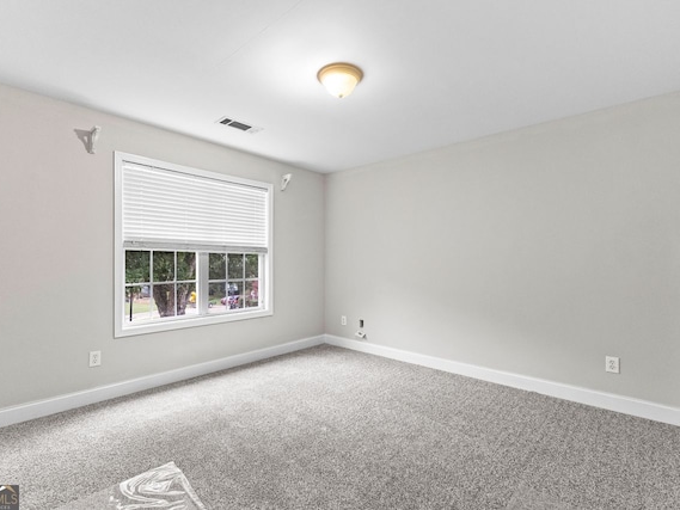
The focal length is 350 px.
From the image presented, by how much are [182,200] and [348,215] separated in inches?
84.5

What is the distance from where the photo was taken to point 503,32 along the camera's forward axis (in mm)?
1970

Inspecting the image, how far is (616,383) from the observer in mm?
2916

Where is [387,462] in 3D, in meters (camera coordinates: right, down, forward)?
(0.28, 1.22, 2.07)

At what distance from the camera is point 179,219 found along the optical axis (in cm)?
346

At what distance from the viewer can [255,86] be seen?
2535 mm

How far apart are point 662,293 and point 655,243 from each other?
1.26 feet

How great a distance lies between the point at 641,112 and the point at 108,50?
3842 mm

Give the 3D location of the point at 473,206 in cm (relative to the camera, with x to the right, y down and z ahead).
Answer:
(139, -51, 370)

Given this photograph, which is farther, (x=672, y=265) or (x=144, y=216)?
(x=144, y=216)

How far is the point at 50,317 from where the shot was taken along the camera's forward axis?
2608 millimetres

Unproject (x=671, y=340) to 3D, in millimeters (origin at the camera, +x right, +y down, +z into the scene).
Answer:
(2467, 642, 2707)

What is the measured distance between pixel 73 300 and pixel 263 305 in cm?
203

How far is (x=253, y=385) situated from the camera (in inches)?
130

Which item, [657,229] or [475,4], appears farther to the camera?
[657,229]

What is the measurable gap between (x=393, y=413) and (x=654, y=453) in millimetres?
1609

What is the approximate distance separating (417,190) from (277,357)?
2623mm

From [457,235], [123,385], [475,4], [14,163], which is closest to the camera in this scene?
[475,4]

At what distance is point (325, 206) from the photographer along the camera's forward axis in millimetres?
5030

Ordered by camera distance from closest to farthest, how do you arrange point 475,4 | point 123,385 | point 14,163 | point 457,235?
point 475,4 < point 14,163 < point 123,385 < point 457,235

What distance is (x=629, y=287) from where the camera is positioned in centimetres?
287

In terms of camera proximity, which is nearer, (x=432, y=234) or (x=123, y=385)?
(x=123, y=385)

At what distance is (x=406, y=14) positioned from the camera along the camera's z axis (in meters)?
1.81
